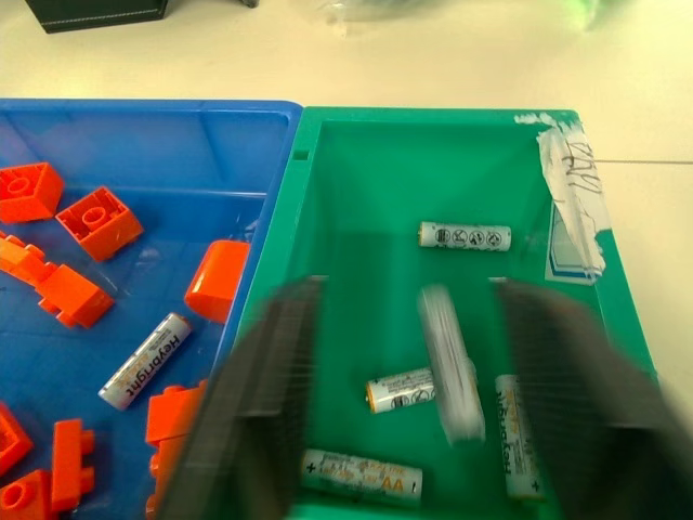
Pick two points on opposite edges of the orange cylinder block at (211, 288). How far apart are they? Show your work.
Real size ≈ 4.3 cm
Endpoints: (202, 316), (229, 240)
Size in the image = √((229 - 202)² + (316 - 240)²) = 81 px
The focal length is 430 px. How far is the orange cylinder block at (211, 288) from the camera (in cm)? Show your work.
Distance from the camera = focal length × real size / size in the image = 430 × 4.3 / 81 = 22.8 cm
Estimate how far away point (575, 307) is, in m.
0.078
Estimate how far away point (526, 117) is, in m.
0.196
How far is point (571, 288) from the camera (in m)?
0.167
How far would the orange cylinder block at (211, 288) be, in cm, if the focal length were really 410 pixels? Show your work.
Distance from the camera = focal length × real size / size in the image = 410 × 4.3 / 81 = 21.8 cm
